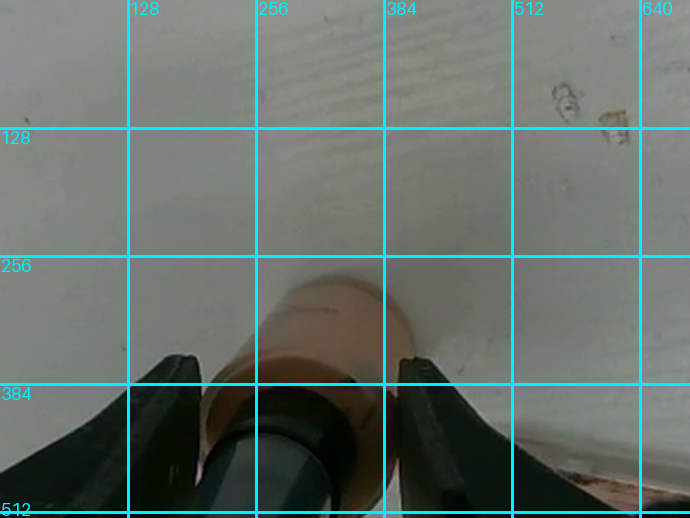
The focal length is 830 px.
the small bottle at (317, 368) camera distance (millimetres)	138
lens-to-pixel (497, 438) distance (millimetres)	101
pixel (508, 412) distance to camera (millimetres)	188
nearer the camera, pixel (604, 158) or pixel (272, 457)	pixel (272, 457)
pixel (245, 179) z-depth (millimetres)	191
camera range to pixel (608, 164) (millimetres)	171
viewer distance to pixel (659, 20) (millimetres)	163
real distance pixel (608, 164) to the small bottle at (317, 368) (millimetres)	77
